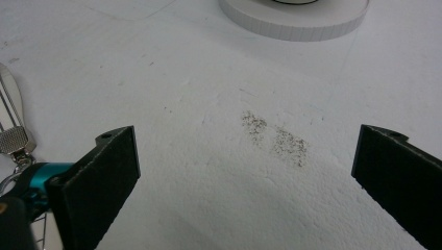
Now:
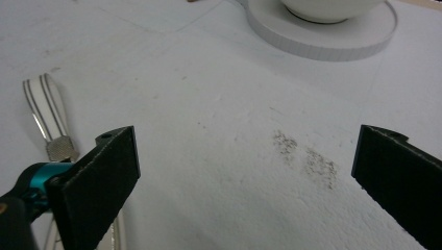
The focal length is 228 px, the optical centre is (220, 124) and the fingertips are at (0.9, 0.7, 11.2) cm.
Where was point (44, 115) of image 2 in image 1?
out of view
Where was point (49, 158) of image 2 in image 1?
[1, 149]
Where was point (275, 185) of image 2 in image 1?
[243, 166]
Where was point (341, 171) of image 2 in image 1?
[311, 148]
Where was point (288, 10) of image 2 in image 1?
out of view
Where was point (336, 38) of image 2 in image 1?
[309, 17]
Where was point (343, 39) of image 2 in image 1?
[316, 17]
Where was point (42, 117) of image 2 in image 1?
out of view
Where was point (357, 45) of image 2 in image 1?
[329, 23]
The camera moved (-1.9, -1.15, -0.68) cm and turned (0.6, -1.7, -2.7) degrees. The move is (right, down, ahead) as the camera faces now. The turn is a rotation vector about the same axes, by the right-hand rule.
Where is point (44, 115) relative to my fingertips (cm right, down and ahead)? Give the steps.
Match in image 1: out of view, so can't triangulate
Estimated depth ~ 16.5 cm
Right of the camera ~ -12.9 cm
Down from the camera ~ -0.7 cm
Offset = (right, down, depth) - fingertips = (-12.9, -0.7, 16.5) - (0.9, 0.7, 11.2) = (-13.8, -1.4, 5.3) cm
If I closed now, would that point be between the fingertips? no
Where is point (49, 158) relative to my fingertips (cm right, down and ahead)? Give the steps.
Match in image 1: (1, 149)
Lens distortion: small
With the camera's turn undone = (1, 149) rotated by (-0.6, 1.7, 2.7) degrees = (12, 141)
Parallax in x = 12 - 49 = -37 px
Pixels from centre = 12 - 220 = -208 px
Depth = (focal length * move right - pixels from centre * move ahead) / parallax = (228 * (-1.9) - (-208) * (-0.68)) / (-37) = (-433.2 - 141.44) / (-37) = -574.64 / (-37) = 15.5 cm
Right of the camera ~ -11.8 cm
Down from the camera ~ 2.4 cm
Offset = (right, down, depth) - fingertips = (-11.8, 2.4, 15.5) - (0.9, 0.7, 11.2) = (-12.7, 1.7, 4.3) cm
If I closed now, would that point be between the fingertips? no
